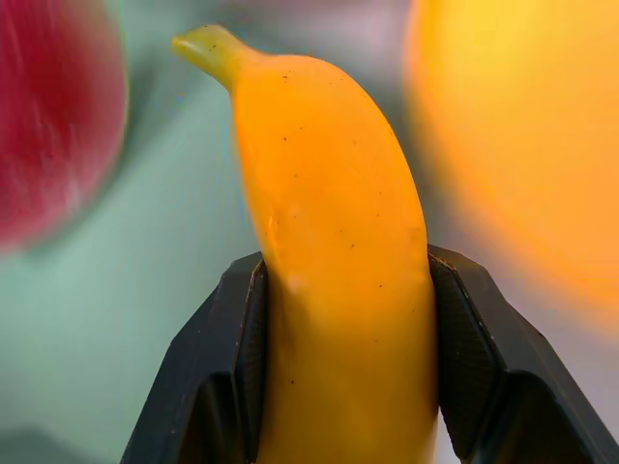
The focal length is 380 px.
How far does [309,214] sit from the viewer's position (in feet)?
0.25

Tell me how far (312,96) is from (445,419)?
72mm

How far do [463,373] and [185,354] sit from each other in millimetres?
48

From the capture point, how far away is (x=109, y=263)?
0.546ft

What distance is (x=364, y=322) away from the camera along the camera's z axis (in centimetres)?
7.0

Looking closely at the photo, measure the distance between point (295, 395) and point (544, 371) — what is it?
0.04m

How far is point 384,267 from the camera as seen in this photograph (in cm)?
7.3

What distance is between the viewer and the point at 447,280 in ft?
0.24

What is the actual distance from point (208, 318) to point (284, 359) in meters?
0.02

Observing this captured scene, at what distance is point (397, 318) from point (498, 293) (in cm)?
1.8

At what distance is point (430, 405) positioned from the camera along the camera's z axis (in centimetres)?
7.4

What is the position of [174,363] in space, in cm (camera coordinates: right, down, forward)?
(-2.1, 2.1, 6.1)

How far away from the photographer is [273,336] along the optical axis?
0.246 ft

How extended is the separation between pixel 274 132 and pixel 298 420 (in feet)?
0.19

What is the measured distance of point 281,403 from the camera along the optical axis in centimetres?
7.2

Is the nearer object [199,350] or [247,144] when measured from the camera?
[199,350]

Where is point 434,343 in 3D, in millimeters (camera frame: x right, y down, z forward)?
(26, 22, 76)

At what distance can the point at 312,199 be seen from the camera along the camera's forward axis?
7.6 centimetres

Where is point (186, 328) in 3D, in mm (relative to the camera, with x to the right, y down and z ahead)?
(-20, 16, 65)
